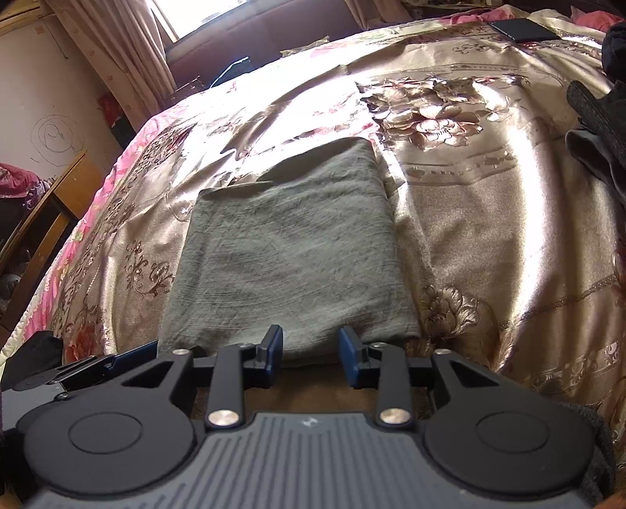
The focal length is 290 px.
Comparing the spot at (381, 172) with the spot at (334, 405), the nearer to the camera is the spot at (334, 405).
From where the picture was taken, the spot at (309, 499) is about 36 mm away.
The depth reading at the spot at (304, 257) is 218 mm.
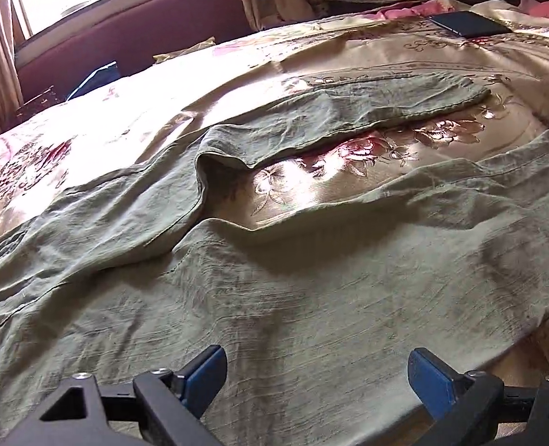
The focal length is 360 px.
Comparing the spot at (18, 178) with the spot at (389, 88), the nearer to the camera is the spot at (389, 88).
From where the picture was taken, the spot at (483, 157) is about 293 mm away.
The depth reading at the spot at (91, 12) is 1645 mm.
